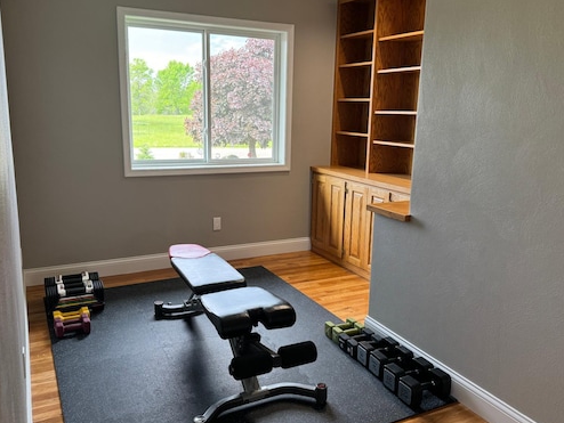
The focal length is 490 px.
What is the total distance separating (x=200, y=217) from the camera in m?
4.28

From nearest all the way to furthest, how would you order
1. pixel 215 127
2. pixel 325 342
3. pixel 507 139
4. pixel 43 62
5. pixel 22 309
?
pixel 507 139
pixel 22 309
pixel 325 342
pixel 43 62
pixel 215 127

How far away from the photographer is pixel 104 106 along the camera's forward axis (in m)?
3.77

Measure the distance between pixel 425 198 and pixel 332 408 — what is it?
1.14m

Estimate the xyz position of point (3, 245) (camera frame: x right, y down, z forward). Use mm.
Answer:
(-677, 83, 1207)

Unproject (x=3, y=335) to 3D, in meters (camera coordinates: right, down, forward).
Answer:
(-0.52, 0.23, 0.92)

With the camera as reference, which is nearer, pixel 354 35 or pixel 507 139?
pixel 507 139

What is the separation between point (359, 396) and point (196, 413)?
78cm

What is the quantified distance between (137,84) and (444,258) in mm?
2774

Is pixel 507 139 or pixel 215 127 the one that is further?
pixel 215 127

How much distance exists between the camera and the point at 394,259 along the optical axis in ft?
9.07

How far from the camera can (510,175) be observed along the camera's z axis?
2049 millimetres

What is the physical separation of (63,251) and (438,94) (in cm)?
299

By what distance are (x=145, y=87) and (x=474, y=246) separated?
2.88 metres

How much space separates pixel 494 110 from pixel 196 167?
8.78 ft

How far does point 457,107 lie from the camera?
7.55 ft

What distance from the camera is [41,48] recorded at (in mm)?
3517

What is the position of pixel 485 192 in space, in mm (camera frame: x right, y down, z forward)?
(910, -87, 2171)

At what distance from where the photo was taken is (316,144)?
4671mm

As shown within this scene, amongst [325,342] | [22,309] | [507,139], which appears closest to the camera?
[507,139]

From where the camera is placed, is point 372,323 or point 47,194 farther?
point 47,194

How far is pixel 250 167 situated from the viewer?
440 centimetres

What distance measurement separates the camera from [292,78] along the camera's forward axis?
441 centimetres
